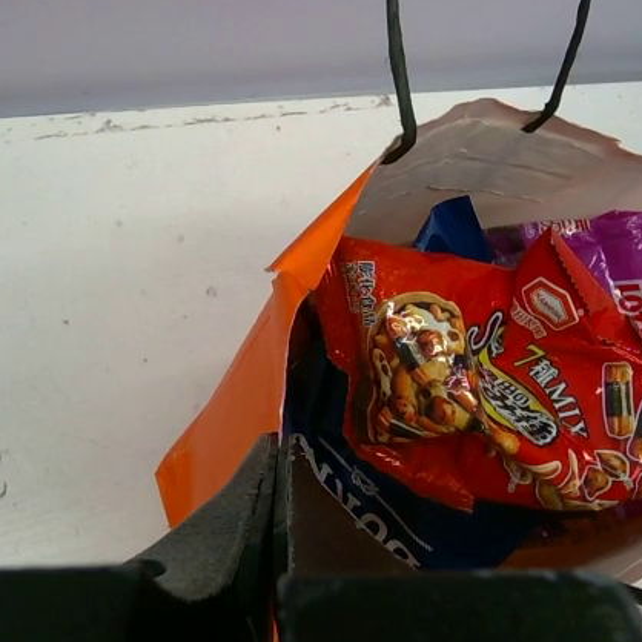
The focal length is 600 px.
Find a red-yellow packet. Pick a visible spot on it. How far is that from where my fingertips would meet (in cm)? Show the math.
Where the fingertips would meet: at (284, 442), depth ≈ 14.8 cm
Red-yellow packet: at (507, 384), depth ≈ 19.0 cm
Forward = object depth - fingertip depth = 19.0 - 14.8 = 4.2 cm
Right of the fingertips ≈ 6.9 cm
Down from the fingertips ≈ -1.1 cm
Distance = √(forward² + right² + down²) = √(4.2² + 6.9² + (-1.1)²) = 8.2 cm
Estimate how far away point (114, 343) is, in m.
0.393
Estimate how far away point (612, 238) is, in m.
0.247
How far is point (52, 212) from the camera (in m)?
0.414
